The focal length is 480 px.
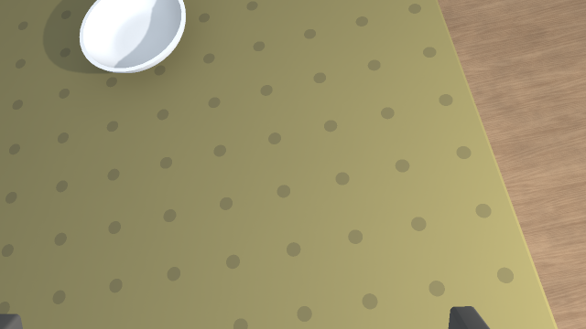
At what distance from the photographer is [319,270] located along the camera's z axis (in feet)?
0.927

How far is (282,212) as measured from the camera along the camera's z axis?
11.78 inches

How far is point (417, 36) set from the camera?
33.0 cm

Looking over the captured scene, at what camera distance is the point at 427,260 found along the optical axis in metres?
0.275

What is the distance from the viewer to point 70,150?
1.121 feet

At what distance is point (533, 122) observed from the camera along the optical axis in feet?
3.100

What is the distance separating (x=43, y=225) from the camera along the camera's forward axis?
32.3 centimetres

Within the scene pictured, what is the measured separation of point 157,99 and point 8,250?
5.57 inches

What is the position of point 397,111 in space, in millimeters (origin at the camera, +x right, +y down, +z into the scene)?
(68, -35, 312)

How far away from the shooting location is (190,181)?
31.7 centimetres

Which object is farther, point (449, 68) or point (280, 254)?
point (449, 68)

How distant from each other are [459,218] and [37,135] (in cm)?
29.6

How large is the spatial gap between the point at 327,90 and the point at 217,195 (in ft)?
0.334

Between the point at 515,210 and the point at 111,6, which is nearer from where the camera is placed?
the point at 111,6

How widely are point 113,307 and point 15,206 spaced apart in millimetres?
107

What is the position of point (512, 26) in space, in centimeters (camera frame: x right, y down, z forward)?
(46.9, -29.5, 103.0)

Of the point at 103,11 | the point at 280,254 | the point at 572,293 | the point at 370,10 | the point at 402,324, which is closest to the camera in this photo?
the point at 402,324
